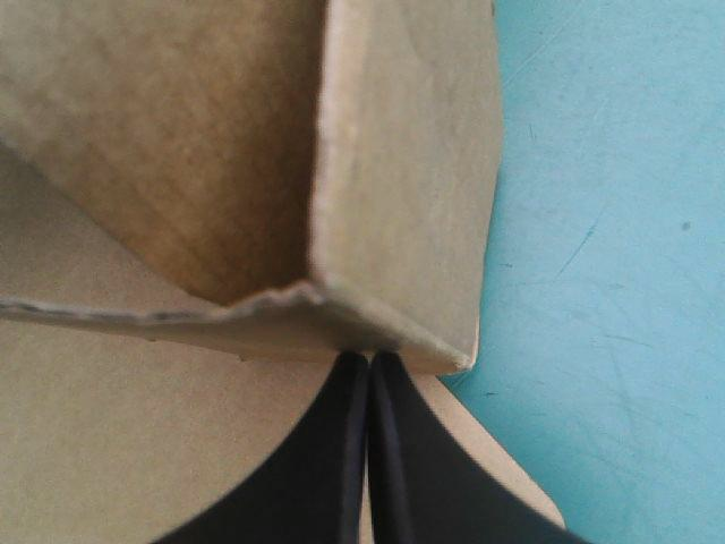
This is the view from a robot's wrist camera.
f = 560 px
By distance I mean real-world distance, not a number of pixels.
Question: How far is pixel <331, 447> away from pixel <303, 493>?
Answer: 13 mm

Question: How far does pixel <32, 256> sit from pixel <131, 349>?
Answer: 85 mm

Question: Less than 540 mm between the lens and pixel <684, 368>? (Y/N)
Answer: Y

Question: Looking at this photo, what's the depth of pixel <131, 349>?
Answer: 273 mm

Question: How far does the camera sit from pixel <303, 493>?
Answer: 70 mm

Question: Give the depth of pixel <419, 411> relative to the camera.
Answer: 93 mm

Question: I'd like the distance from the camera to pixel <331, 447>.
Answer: 82 mm

